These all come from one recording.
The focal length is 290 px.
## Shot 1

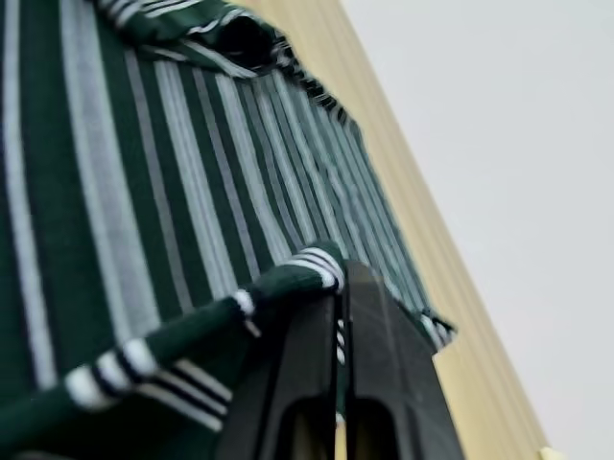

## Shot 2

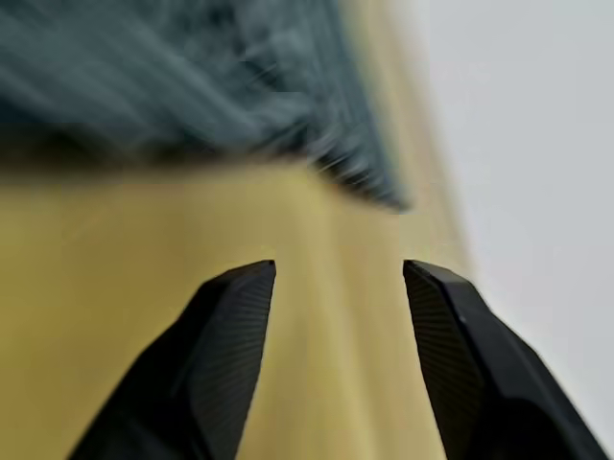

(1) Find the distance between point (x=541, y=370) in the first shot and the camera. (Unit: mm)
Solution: Approx. 542 mm.
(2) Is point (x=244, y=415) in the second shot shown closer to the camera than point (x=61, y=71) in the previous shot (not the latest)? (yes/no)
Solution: Yes.
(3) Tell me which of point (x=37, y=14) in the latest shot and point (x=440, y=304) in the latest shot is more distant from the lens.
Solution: Point (x=37, y=14) in the latest shot.
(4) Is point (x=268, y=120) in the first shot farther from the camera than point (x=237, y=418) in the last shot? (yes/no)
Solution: Yes.
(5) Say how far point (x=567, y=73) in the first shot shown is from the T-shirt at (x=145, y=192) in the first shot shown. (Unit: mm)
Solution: Approx. 729 mm.
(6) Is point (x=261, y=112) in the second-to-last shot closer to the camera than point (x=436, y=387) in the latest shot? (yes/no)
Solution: No.
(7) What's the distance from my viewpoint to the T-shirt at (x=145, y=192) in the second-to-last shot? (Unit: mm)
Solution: Approx. 143 mm.
